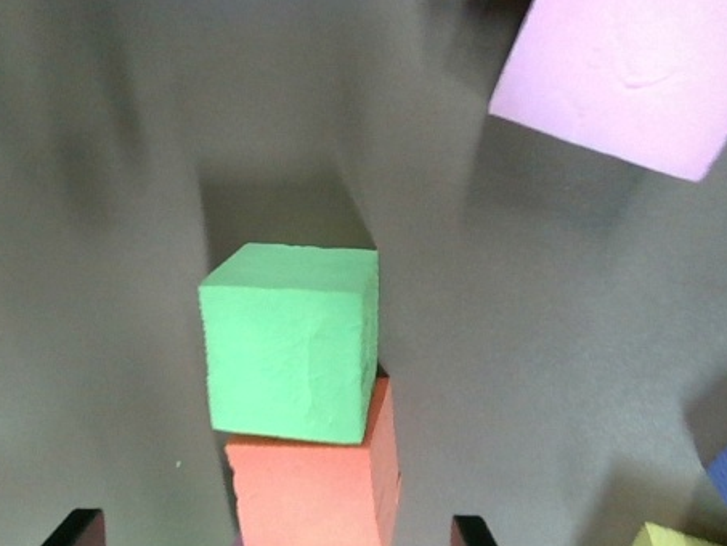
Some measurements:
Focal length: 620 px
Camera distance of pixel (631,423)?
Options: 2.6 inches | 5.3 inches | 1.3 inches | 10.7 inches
10.7 inches

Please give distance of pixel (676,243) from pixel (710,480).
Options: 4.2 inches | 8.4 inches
4.2 inches

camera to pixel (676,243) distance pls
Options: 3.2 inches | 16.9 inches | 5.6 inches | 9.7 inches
9.7 inches

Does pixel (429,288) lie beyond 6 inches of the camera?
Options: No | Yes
Yes

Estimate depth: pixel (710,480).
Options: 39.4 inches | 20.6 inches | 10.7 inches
10.7 inches

